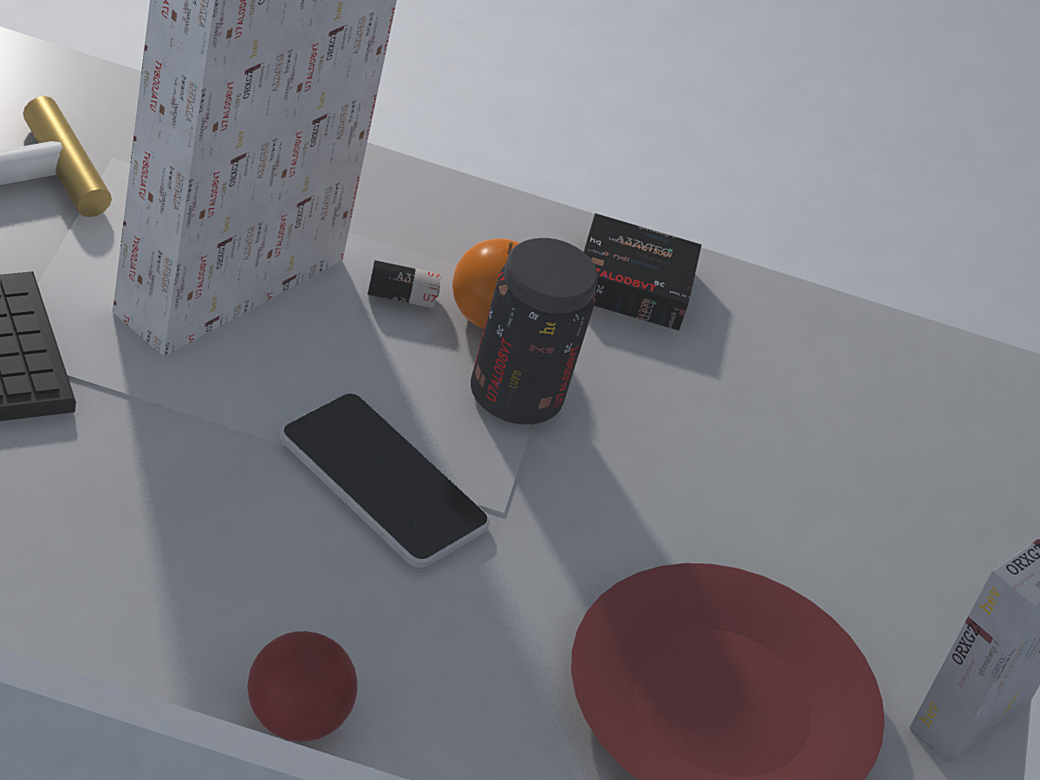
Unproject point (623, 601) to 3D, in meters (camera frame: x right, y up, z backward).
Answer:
(0.069, -0.140, -1.570)

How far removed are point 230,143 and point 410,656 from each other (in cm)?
35.6

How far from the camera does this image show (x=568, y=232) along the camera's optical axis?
1.849 m

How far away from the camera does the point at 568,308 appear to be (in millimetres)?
1607

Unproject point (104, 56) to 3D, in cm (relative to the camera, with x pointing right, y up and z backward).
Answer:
(-50.7, 40.7, -289.5)

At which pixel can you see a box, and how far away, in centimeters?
(987, 660), 148.6 centimeters

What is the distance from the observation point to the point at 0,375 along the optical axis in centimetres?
159.9

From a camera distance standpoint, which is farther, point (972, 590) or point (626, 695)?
point (972, 590)

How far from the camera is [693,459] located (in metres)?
1.700

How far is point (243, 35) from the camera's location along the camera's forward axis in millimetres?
1494

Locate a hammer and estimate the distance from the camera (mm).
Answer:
[55, 159], 1752 mm

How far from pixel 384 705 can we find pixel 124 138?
557 mm

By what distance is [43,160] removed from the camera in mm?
1747

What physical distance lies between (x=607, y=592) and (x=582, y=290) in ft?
0.675

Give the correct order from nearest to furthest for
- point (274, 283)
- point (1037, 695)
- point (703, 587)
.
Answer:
point (703, 587) < point (274, 283) < point (1037, 695)

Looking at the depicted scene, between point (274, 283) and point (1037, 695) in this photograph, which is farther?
point (1037, 695)

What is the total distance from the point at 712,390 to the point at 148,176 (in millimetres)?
452

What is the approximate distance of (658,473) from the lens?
66.26 inches

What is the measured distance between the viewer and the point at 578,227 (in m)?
1.856
